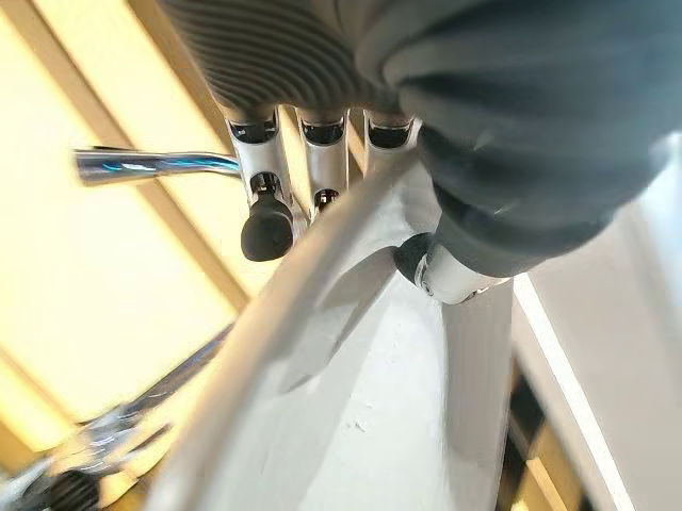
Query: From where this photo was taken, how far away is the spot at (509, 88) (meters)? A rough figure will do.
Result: Roughly 0.05 m from the viewpoint.
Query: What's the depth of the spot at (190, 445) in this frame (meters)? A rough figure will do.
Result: 0.08 m, roughly.
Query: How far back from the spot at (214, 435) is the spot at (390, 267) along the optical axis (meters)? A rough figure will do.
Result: Looks like 0.05 m.
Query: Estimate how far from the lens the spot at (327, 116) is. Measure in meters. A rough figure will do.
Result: 0.11 m, roughly.
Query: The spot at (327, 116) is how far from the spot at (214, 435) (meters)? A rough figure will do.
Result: Looks like 0.10 m.
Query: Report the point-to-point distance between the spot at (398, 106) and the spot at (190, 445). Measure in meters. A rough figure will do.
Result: approx 0.10 m
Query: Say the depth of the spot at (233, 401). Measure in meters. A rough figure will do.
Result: It's 0.08 m away.
